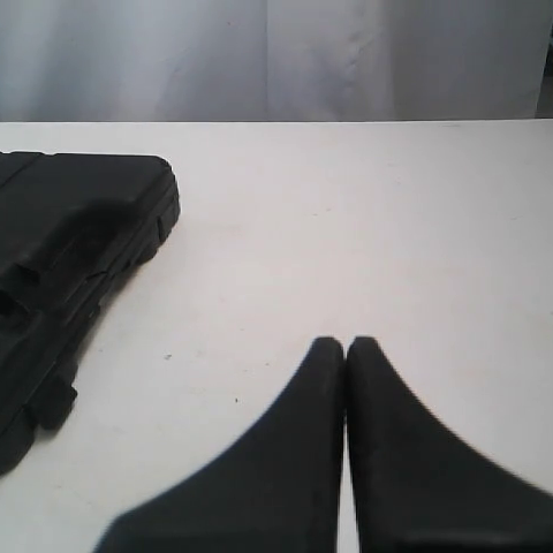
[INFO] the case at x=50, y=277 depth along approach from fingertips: 246 mm
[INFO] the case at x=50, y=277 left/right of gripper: left
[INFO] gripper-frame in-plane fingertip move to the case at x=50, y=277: left by 186 mm and down by 72 mm
